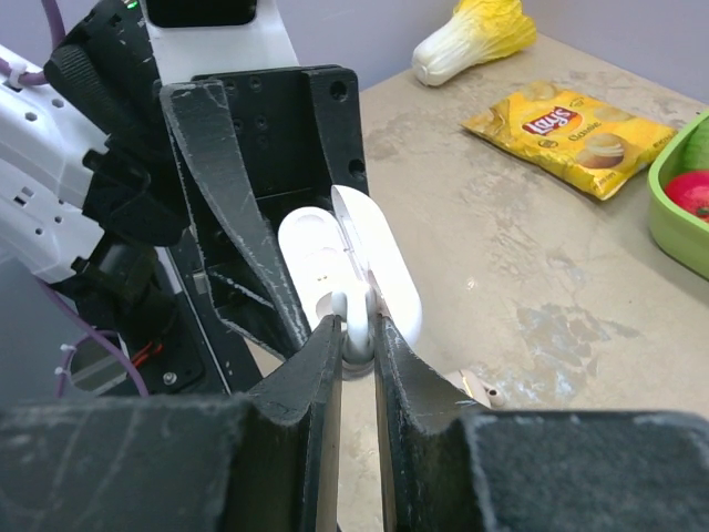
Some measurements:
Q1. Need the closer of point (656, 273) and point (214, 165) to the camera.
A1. point (214, 165)

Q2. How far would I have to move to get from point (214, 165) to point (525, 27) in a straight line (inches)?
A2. 28.9 inches

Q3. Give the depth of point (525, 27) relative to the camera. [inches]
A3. 27.9 inches

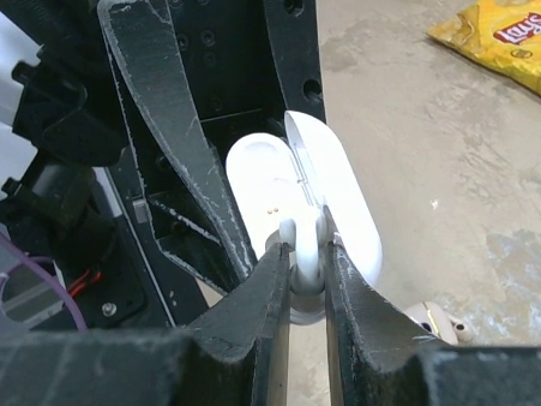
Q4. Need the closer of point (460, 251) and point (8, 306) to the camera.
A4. point (460, 251)

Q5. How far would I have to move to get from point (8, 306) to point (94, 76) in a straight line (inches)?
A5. 13.8 inches

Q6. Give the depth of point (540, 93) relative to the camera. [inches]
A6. 20.1 inches

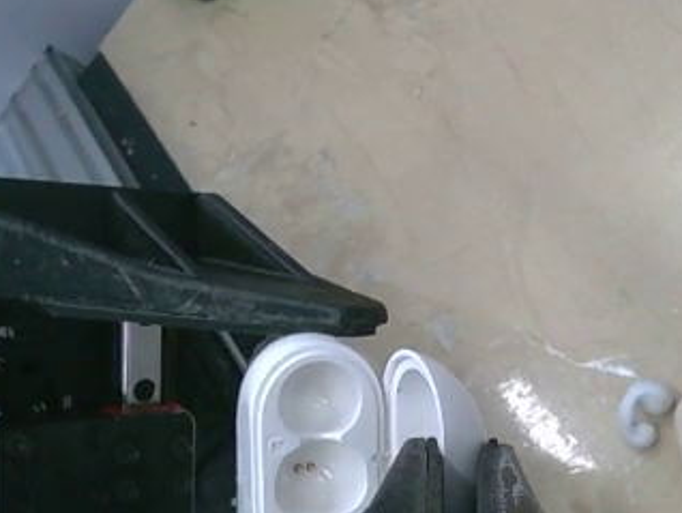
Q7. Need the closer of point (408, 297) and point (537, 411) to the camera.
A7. point (537, 411)

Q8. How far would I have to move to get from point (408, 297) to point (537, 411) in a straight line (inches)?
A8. 3.8 inches

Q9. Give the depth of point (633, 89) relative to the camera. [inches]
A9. 15.2 inches

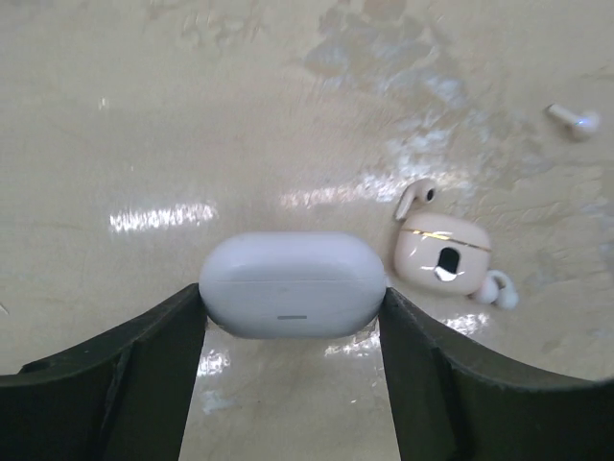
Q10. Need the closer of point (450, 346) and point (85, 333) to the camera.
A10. point (450, 346)

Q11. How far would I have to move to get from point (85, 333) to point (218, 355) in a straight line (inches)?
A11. 3.1 inches

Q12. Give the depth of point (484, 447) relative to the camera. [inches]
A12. 2.4 inches

